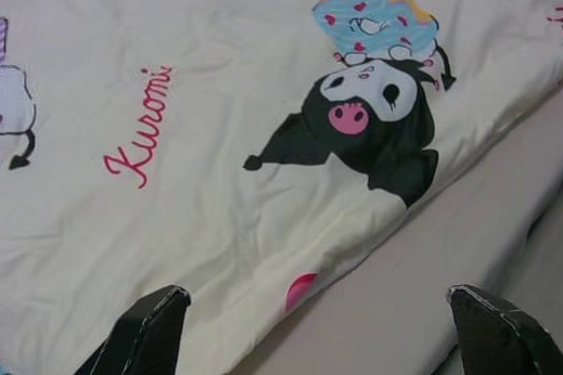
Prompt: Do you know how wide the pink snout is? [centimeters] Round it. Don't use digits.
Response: Four centimetres.

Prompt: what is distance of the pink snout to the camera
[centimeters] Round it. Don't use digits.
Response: Forty-four centimetres.

